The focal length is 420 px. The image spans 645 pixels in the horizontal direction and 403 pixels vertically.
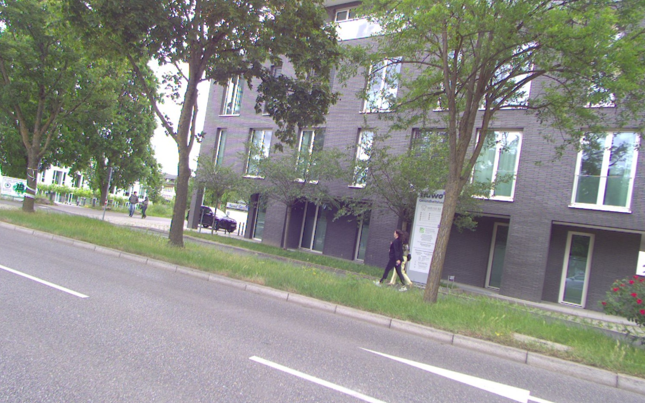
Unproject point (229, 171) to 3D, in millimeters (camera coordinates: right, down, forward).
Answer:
(-4641, -1452, 20928)

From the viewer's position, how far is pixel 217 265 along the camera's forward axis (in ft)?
31.7

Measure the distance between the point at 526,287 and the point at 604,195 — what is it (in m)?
3.98

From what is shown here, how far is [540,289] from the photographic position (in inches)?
610

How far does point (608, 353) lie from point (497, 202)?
10.8 meters

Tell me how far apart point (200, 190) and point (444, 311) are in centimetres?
1618

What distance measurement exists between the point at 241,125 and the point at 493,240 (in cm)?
1474

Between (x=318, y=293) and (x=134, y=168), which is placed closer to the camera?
(x=318, y=293)

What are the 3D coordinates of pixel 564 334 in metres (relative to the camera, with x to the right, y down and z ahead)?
(4.23, 2.24, 7.60)

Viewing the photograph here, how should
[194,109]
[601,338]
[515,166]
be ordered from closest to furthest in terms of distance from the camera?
[601,338] → [194,109] → [515,166]

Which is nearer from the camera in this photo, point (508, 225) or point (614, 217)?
point (614, 217)

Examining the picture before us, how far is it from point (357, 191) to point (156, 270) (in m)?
9.49

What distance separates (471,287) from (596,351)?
11.0 m

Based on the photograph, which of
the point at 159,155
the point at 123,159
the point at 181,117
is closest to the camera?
the point at 181,117

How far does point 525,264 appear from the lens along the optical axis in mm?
15868

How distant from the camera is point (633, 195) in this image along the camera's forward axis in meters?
14.7

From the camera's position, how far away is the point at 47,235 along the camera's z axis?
1170 cm

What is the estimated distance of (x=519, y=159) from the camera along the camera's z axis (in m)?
16.7

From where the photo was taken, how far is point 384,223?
62.4 feet

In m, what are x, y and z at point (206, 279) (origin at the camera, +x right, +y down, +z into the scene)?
(-2.46, 1.59, 8.80)

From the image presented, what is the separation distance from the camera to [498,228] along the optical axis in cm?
1808

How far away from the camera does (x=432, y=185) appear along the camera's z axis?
504 inches

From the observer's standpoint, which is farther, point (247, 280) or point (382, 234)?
point (382, 234)
